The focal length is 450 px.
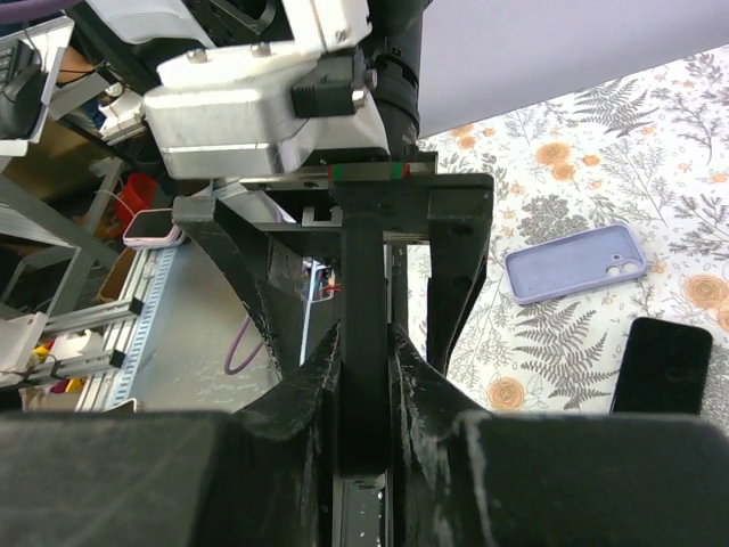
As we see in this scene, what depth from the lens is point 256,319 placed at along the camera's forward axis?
221mm

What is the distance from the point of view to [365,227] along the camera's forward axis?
0.13 metres

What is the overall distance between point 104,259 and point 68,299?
29.7cm

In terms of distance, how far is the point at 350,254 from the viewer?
0.13 metres

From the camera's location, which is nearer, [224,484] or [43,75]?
[224,484]

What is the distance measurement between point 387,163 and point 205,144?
6.7 centimetres

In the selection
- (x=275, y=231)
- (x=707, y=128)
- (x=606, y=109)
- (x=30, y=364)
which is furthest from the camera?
(x=30, y=364)

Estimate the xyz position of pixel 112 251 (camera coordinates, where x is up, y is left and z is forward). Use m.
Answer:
(0.144, 1.369, 2.360)

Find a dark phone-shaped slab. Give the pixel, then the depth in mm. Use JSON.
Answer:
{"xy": [666, 365], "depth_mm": 441}

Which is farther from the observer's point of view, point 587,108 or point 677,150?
point 587,108

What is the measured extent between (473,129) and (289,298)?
60.8 cm

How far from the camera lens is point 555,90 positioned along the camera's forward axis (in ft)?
2.47

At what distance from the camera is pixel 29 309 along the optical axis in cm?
225.7

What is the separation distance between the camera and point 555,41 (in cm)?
68.3

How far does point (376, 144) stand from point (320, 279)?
555 millimetres

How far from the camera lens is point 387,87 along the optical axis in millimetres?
196

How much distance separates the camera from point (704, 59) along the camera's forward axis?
625 mm

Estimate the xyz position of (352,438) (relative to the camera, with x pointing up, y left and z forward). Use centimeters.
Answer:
(-3.7, 0.4, 10.4)
